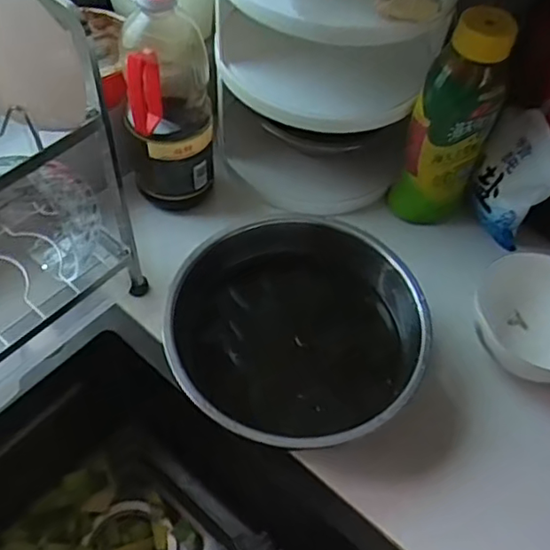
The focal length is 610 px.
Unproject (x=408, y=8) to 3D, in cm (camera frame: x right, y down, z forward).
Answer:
(11.4, -22.7, 51.5)

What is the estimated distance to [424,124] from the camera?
0.60 meters

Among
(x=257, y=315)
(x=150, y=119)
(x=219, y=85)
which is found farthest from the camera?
(x=257, y=315)

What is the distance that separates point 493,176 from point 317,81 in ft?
0.71

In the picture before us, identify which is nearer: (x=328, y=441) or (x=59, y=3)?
(x=59, y=3)

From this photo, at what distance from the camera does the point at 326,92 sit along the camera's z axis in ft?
2.06

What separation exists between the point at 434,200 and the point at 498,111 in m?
0.11

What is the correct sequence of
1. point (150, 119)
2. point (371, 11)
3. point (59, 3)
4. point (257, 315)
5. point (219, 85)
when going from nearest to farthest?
point (59, 3) < point (371, 11) < point (150, 119) < point (219, 85) < point (257, 315)

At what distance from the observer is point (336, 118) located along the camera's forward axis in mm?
629

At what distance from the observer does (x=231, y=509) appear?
689 mm

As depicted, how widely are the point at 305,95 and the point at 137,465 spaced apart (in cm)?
46.0

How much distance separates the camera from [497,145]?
64.7cm

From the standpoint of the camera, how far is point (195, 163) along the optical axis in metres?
0.65

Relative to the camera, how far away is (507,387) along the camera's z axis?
22.87 inches

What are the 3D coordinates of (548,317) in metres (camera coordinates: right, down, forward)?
(0.272, 0.042, 0.597)

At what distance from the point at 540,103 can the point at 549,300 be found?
219mm

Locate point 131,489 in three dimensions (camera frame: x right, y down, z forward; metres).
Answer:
(-0.167, 0.250, 0.719)

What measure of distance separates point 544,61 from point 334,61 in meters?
0.24

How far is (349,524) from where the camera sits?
1.680ft

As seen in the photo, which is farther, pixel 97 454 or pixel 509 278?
pixel 97 454

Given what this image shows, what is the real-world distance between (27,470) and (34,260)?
0.864 ft

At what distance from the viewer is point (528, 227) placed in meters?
0.72
